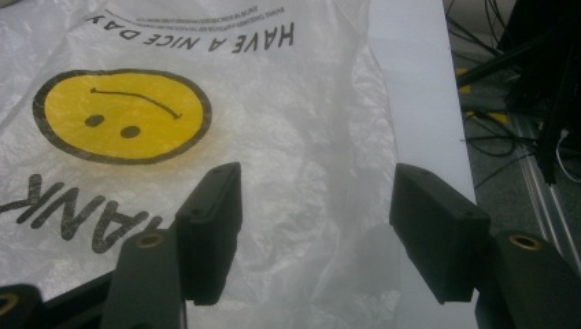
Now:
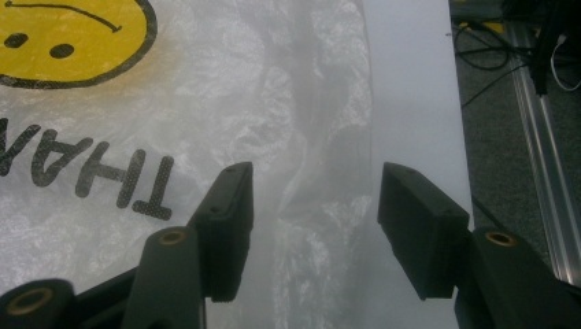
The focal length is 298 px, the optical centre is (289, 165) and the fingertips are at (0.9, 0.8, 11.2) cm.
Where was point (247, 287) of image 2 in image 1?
out of view
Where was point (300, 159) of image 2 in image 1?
[333, 248]
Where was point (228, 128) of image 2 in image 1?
[268, 213]
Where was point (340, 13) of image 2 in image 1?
[374, 126]
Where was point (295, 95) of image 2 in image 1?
[330, 188]
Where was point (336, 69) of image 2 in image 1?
[369, 171]
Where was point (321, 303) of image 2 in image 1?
out of view
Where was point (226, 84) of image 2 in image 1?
[268, 173]
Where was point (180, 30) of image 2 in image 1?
[231, 122]
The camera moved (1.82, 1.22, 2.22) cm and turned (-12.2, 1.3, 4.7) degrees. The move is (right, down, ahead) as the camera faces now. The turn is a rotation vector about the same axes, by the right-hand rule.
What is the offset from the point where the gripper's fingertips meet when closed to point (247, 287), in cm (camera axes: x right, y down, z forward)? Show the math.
In image 1: out of view, so can't triangulate
Estimated depth ≈ 13.2 cm
Right of the camera = (x - centre x) * depth / focal length = (247 - 289) * 13.2 / 298 = -1.9 cm
Down from the camera = (y - centre y) * depth / focal length = (287 - 165) * 13.2 / 298 = 5.4 cm
Offset = (right, down, depth) - fingertips = (-1.9, 5.4, 13.2) - (0.9, 0.8, 11.2) = (-2.8, 4.6, 2.0) cm
Is that point where the fingertips would close? no
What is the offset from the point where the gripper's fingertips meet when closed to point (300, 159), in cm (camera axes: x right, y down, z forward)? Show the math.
In image 1: (333, 248)
Lens distortion: small
With the camera's turn undone = (333, 248) rotated by (12.2, -1.3, -4.7) degrees = (329, 179)
Disparity in x = 329 - 300 = 29 px
Pixels from centre = 329 - 289 = 40 px
Depth = (focal length * move right - pixels from centre * move ahead) / disparity = (298 * 1.82 - 40 * 2.22) / 29 = (542.36 - 88.8) / 29 = 453.56 / 29 = 15.6 cm
Right of the camera = (x - centre x) * depth / focal length = (300 - 289) * 15.6 / 298 = 0.6 cm
Down from the camera = (y - centre y) * depth / focal length = (159 - 165) * 15.6 / 298 = -0.3 cm
Offset = (right, down, depth) - fingertips = (0.6, -0.3, 15.6) - (0.9, 0.8, 11.2) = (-0.3, -1.1, 4.4) cm
Is that point where the fingertips would close? no
